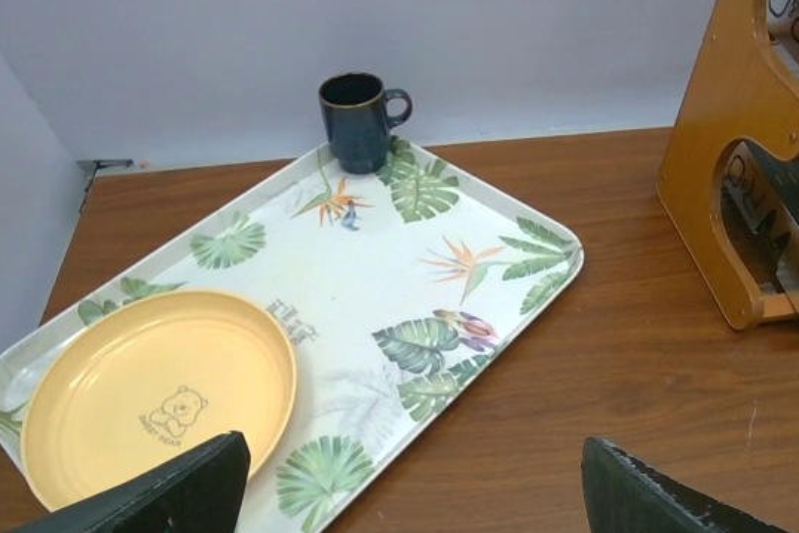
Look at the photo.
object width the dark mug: 7.7 cm
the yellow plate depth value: 45.8 cm
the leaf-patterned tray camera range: 51.4 cm
